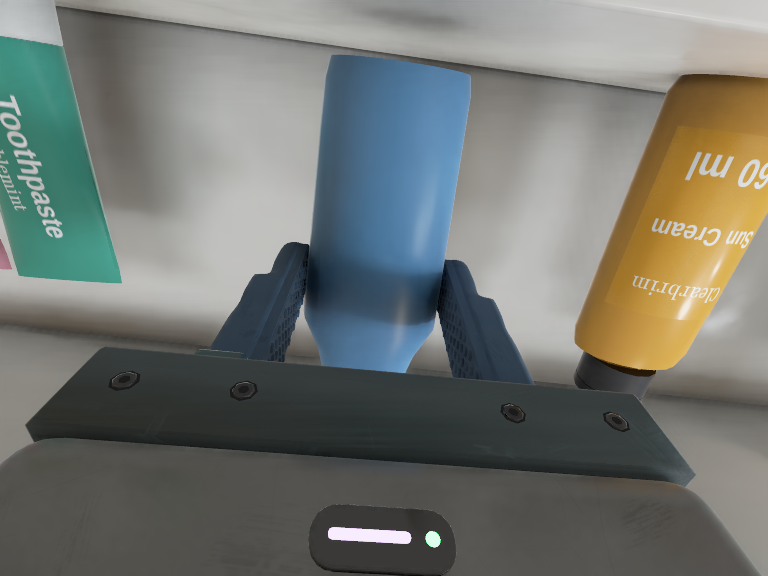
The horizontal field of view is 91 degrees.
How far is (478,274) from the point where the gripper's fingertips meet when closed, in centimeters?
11.2

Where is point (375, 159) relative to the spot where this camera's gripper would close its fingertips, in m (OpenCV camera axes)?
(0.001, -0.034, -0.043)

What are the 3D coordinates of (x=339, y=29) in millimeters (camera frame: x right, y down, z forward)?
(-18, -104, 153)

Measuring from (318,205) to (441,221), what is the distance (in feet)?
0.144

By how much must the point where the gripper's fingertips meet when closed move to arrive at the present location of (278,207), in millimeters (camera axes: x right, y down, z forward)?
(-61, -43, 72)

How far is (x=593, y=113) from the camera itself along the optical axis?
211 mm

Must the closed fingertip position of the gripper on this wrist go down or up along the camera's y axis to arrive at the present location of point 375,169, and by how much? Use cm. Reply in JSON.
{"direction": "up", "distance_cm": 3.1}

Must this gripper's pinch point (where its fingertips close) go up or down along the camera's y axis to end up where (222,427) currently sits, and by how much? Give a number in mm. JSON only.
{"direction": "down", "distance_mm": 30}

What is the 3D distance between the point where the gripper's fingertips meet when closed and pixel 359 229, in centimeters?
3.7

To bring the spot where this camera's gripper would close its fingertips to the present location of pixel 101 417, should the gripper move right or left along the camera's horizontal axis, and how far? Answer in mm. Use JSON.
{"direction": "left", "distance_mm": 41}

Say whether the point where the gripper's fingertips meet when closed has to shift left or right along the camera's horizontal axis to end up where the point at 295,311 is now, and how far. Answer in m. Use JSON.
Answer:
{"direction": "left", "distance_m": 0.028}

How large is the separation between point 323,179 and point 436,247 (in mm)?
46

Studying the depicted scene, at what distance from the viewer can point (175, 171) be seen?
8.92 inches

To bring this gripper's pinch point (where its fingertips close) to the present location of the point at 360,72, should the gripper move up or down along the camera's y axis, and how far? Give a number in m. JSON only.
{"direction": "up", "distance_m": 0.057}

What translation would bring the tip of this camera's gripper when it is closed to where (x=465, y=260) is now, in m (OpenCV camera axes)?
(0.058, -0.011, 0.086)

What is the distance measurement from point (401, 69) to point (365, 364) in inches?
4.17

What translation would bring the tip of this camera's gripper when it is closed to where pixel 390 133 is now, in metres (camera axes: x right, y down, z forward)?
(0.006, -0.041, -0.047)

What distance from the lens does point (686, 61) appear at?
125 mm

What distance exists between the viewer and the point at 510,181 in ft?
0.745

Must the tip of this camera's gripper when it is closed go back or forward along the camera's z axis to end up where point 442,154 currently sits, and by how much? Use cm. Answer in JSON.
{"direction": "back", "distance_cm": 4.0}
